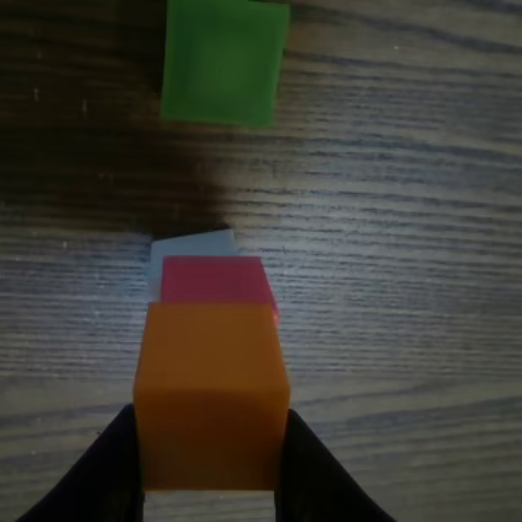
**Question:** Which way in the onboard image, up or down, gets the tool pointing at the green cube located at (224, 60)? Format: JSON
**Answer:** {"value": "up"}

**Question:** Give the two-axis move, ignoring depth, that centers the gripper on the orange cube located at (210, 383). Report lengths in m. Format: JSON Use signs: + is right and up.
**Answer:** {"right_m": 0.00, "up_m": 0.02}

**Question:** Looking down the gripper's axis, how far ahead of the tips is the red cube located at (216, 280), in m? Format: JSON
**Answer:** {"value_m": 0.03}

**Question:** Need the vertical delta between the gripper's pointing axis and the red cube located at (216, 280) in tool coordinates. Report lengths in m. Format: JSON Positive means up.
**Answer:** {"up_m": 0.02}

